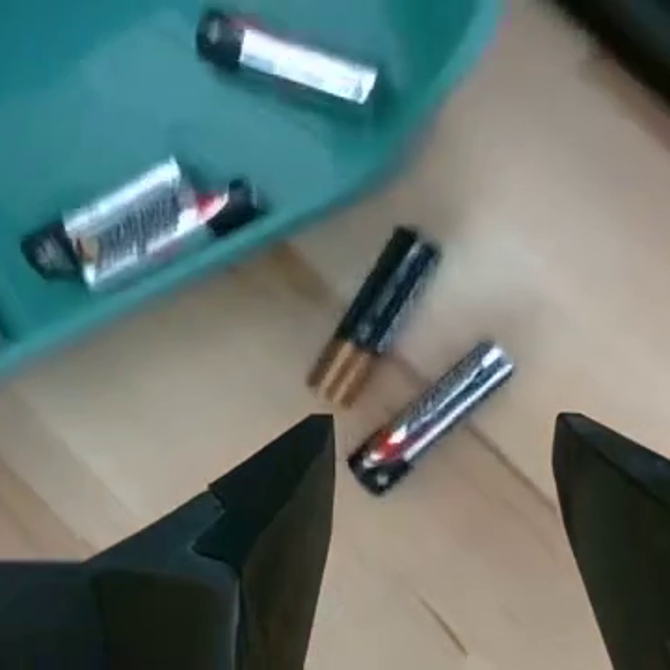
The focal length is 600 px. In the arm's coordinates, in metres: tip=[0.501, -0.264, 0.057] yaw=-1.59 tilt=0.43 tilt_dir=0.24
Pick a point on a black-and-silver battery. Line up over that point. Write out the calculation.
Black-and-silver battery: pixel (404, 438)
Going straight down, the gripper lands at: (448, 420)
Gap right in the image ≈ -0.011 m
Gap up in the image ≈ -0.005 m
Image right, in the arm's axes = (cos(yaw), sin(yaw)) = (cos(-1.59), sin(-1.59)) = (-0.019, -1.000)
Image up, in the arm's axes = (-sin(yaw), cos(yaw)) = (1.000, -0.019)
Move = gap right · image right + gap up · image up = -0.011 · (-0.019, -1.000) + (-0.005) · (1.000, -0.019) = (-0.005, 0.011) m
Goal = tip + move = (0.501, -0.264) + (-0.005, 0.011) = (0.496, -0.253) m
Length of the move = √((-0.005)² + 0.011²) = 0.012 m
Lined up already (within 0.02 m)? 0.012 < 0.02, so yes
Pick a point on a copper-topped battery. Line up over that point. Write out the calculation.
Copper-topped battery: pixel (367, 328)
Going straight down, the gripper lands at: (448, 420)
Gap right in the image ≈ -0.020 m
Gap up in the image ≈ 0.023 m
Image right, in the arm's axes = (cos(yaw), sin(yaw)) = (cos(-1.59), sin(-1.59)) = (-0.019, -1.000)
Image up, in the arm's axes = (-sin(yaw), cos(yaw)) = (1.000, -0.019)
Move = gap right · image right + gap up · image up = -0.020 · (-0.019, -1.000) + 0.023 · (1.000, -0.019) = (0.023, 0.020) m
Goal = tip + move = (0.501, -0.264) + (0.023, 0.020) = (0.524, -0.244) m
Length of the move = √(0.023² + 0.020²) = 0.030 m
Lined up already (within 0.02 m)? 0.030 ≥ 0.02, so no
